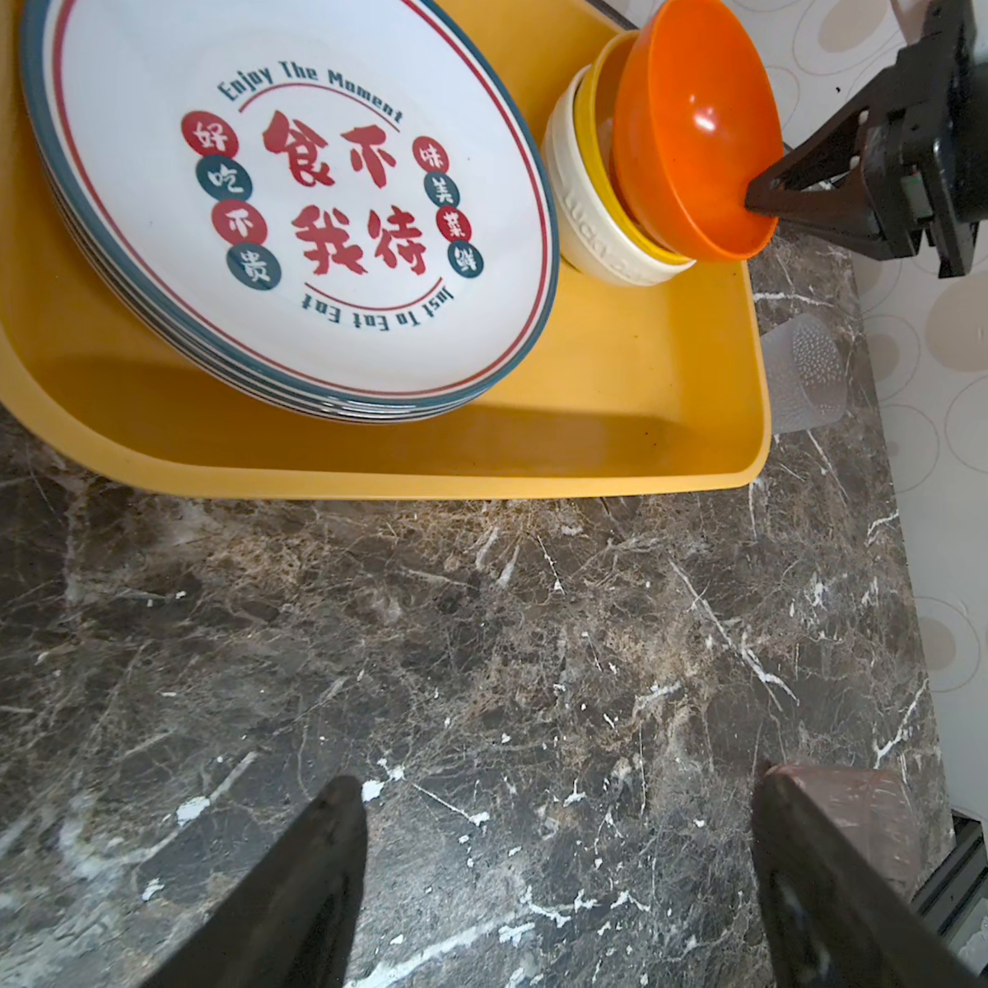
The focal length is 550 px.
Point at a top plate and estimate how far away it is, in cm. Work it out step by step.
Pixel: (293, 156)
Edge pixels: (67, 202), (551, 202)
Size in pixels = 551 - 67 = 484 px
Real size ≈ 19.4 cm
Depth = focal length * real size / size in pixels = 550 * 19.4 / 484 = 22.0 cm
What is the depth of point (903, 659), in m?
0.569
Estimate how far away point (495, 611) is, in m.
0.283
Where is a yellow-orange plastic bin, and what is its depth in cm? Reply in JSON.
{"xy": [633, 406], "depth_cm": 37.0}
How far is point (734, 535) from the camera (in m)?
0.423
